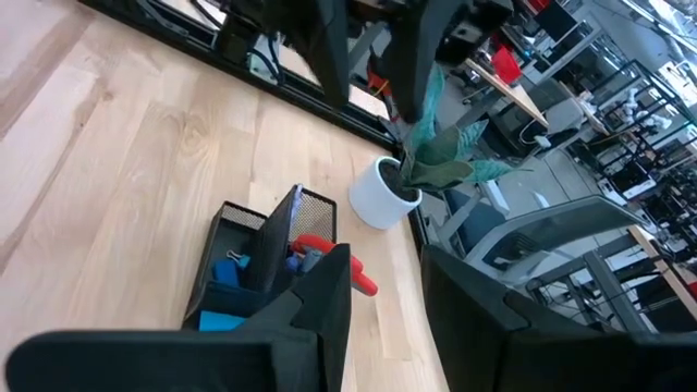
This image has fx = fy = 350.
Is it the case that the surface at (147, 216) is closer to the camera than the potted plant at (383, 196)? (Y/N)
Y
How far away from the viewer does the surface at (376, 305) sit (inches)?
18.3 in
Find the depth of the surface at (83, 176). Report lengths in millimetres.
333 mm
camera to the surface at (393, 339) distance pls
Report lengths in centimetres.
44.9 cm
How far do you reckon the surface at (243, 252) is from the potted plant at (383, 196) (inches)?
8.6 in
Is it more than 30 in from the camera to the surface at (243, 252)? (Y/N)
N
